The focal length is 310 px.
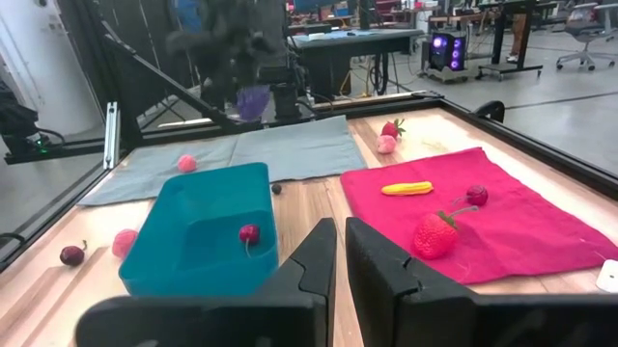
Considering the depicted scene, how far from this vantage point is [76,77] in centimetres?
337.3

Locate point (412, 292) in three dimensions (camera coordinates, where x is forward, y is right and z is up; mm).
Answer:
(58, 19, -22)

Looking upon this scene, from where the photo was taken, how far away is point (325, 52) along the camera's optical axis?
1.085m

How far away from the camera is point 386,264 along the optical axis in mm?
70

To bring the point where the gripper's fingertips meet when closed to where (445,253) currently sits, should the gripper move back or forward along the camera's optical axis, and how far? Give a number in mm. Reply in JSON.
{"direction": "forward", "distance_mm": 194}

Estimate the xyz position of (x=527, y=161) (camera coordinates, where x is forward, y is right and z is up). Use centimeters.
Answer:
(46.0, 32.2, 2.1)

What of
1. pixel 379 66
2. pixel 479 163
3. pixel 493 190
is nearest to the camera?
pixel 493 190

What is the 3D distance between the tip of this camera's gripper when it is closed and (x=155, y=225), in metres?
0.267

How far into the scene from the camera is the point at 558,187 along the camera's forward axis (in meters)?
0.390

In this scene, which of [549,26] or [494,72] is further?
[549,26]

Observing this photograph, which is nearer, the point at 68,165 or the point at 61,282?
the point at 61,282

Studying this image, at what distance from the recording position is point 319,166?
51.6 cm

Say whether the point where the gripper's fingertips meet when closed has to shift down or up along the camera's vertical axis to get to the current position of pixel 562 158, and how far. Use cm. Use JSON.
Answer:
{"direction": "up", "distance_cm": 4.3}

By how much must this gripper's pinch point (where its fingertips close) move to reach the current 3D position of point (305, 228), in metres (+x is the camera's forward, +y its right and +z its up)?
(0.265, -0.016, -0.045)

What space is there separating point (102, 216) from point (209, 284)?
307mm

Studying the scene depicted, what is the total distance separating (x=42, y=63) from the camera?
3168mm

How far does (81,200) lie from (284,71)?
44.1 centimetres

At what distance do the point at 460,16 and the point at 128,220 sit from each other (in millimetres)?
5087

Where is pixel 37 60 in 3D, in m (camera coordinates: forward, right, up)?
(3.138, -2.749, 1.168)

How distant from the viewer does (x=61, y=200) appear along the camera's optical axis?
0.495 meters

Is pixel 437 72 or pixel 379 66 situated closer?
pixel 379 66

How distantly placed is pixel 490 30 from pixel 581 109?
216.1cm

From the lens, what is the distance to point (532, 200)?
1.198ft

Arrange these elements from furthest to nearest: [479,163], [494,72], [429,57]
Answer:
[429,57], [494,72], [479,163]

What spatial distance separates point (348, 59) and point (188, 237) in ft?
3.037

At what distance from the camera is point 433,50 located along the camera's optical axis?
432.4 cm

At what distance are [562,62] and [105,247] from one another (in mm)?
5451
